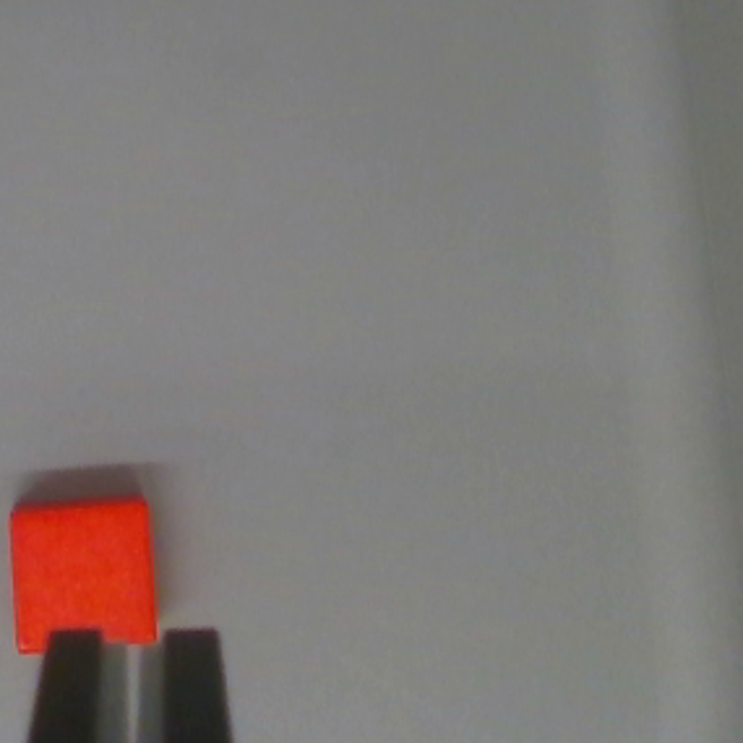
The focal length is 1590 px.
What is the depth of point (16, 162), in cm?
53.6
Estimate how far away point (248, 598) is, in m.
0.53
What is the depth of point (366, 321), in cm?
53.6
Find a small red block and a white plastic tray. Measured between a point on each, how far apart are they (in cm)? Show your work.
Small red block: at (79, 553), depth ≈ 50.3 cm
White plastic tray: at (288, 40), depth ≈ 54.4 cm
Gap across the image ≈ 17.9 cm
Depth gap = 54.4 - 50.3 = 4.1 cm
Total distance = √(gap across the image² + depth gap²) = √(17.9² + 4.1²) = 18.4 cm
